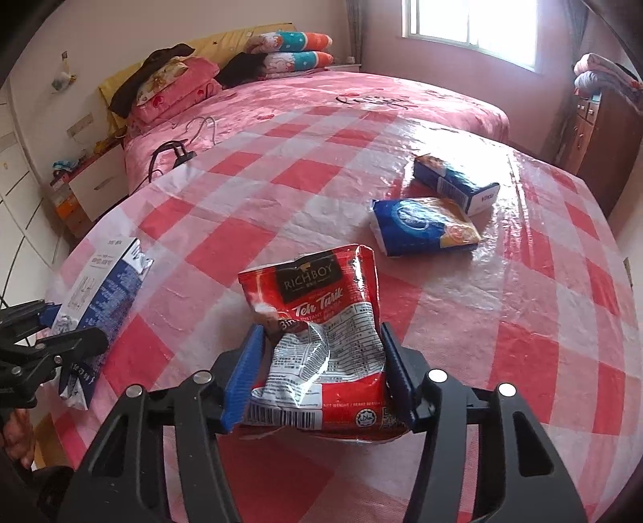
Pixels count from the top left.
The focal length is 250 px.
pixel of the red sachet:
(321, 341)
can see the blue packet:
YES.
